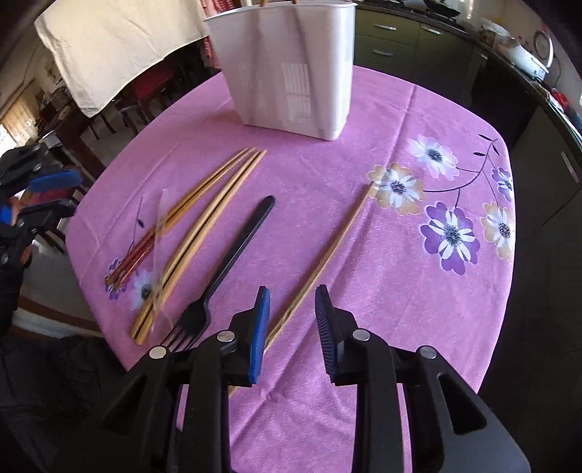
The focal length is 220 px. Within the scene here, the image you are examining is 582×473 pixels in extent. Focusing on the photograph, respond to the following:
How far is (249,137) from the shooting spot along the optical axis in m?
0.255

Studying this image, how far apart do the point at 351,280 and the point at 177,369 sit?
0.458 feet

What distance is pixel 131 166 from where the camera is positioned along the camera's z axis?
0.274 meters

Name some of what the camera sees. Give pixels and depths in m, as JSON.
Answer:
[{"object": "single tan chopstick", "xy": [327, 255], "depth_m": 0.180}, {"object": "pink flowered tablecloth", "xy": [363, 291], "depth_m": 0.165}, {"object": "black plastic fork", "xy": [232, 255], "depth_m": 0.187}]

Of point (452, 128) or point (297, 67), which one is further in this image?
point (452, 128)

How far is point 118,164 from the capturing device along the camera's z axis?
28.7cm

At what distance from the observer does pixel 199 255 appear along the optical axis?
194 millimetres

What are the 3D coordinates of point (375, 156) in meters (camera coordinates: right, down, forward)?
(0.095, -0.091, 0.221)

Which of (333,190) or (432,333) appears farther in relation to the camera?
(333,190)

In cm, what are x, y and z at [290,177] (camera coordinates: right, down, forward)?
(0.1, -6.3, 21.9)

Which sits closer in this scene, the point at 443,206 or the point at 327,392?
the point at 327,392

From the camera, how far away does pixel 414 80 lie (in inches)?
44.83

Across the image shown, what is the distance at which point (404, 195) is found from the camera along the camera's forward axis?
0.196 metres

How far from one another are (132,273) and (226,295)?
11.7cm

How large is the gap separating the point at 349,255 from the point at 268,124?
18.6 cm

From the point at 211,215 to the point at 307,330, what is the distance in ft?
0.453

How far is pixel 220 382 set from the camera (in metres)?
0.057

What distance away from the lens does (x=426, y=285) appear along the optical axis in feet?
0.522
